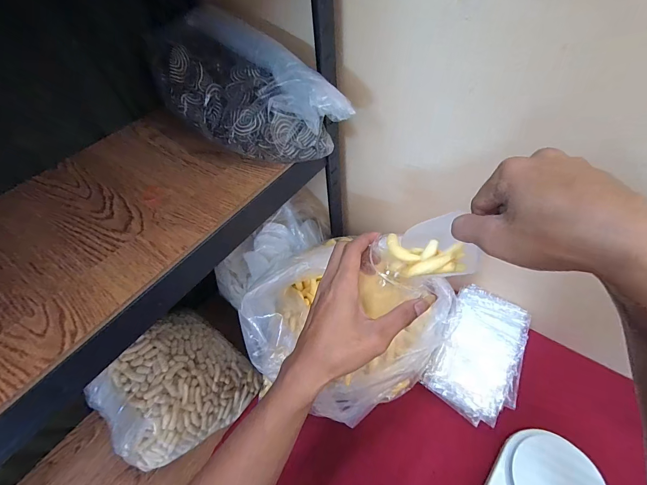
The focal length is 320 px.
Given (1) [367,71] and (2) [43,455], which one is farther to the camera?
(2) [43,455]

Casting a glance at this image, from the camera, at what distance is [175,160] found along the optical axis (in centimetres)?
47.6

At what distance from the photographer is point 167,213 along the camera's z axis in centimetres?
39.7

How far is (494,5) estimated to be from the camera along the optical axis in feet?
1.281

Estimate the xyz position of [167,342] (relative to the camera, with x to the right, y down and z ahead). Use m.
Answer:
(-0.303, 0.194, 0.617)

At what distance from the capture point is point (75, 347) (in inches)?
11.54

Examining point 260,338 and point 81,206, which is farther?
point 81,206

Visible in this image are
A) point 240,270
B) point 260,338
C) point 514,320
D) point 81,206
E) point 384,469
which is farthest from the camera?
point 240,270

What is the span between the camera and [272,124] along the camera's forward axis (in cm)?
38.4

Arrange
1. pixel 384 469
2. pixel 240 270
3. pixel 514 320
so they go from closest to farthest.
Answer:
pixel 384 469
pixel 514 320
pixel 240 270

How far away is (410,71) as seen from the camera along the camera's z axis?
0.448m

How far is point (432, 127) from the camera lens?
18.96 inches

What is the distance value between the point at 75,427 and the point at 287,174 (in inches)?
29.92

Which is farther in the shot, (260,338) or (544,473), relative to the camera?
(544,473)

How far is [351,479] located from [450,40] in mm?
627

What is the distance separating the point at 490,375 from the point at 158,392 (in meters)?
0.554

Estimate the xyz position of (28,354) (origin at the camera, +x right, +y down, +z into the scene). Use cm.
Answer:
(-27.1, 10.2, 29.3)

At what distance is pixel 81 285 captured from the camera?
337 millimetres

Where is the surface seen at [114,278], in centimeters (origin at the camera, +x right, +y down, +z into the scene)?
(-22.4, 3.8, 34.0)

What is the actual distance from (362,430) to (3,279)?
0.497m

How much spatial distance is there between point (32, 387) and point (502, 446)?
1.877 ft

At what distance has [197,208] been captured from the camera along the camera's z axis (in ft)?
1.311

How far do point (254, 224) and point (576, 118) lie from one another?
1.455 ft
